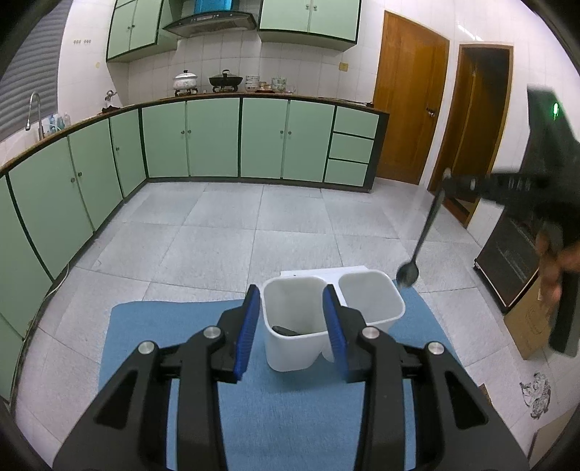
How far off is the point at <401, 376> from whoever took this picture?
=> 55 millimeters
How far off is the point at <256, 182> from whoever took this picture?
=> 1926 millimeters
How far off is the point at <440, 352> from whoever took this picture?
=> 62 millimeters
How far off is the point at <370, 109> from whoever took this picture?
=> 1525 millimeters
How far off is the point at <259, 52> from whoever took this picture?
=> 1604 millimeters
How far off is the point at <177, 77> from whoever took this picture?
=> 1419 millimeters
